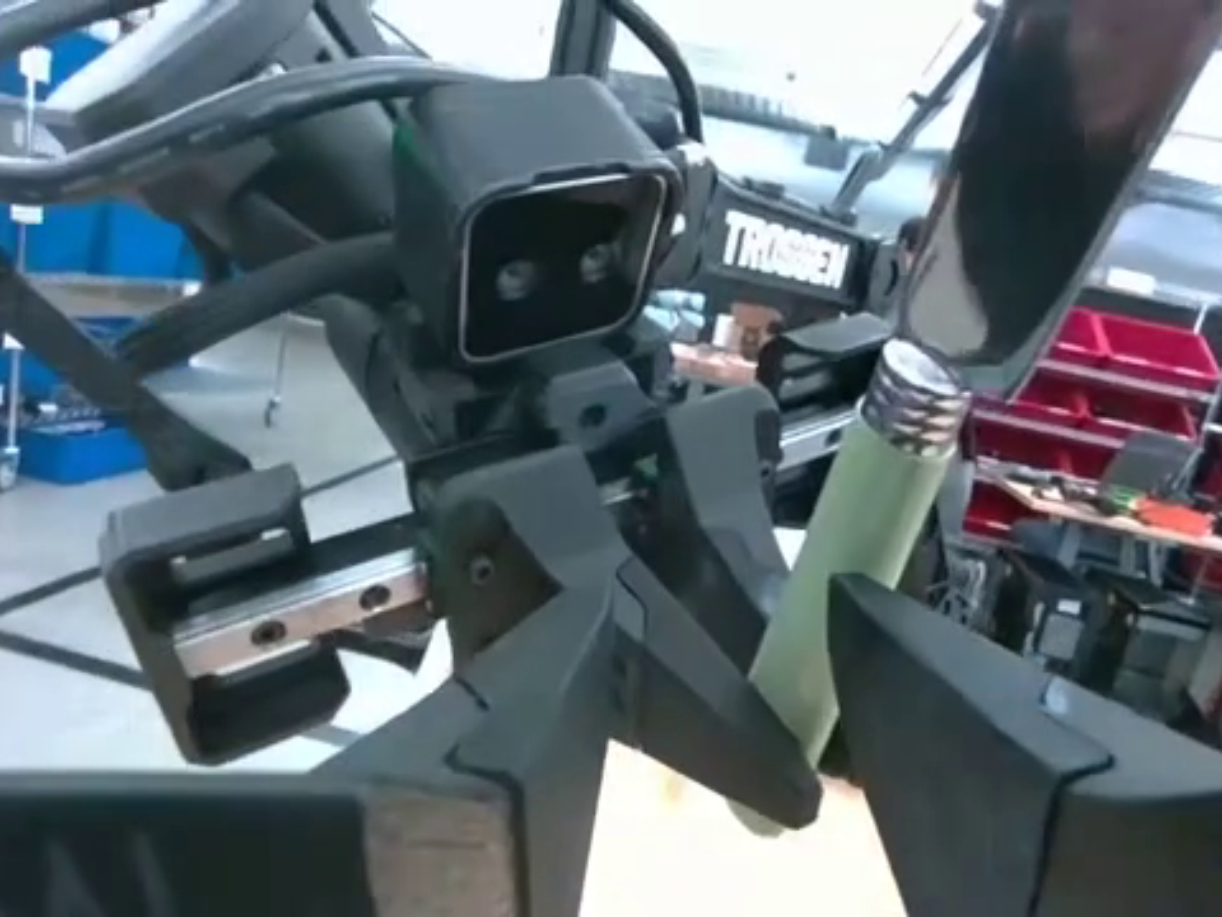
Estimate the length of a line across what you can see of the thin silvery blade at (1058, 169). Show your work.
Physical size: about 1.7 cm
Edge pixels: (967, 118), (1122, 205)
Size in the image = sqrt((1122 - 967)^2 + (205 - 118)^2) = 178 px
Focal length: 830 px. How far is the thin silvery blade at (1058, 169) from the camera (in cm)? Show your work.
Distance from the camera = focal length * physical size / size in the image = 830 * 1.7 / 178 = 7.9 cm
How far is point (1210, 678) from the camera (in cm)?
274.8
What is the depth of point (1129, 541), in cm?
296.1
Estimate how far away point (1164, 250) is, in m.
4.100
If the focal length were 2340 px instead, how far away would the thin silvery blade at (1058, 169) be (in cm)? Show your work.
Distance from the camera = focal length * physical size / size in the image = 2340 * 1.7 / 178 = 22.3 cm
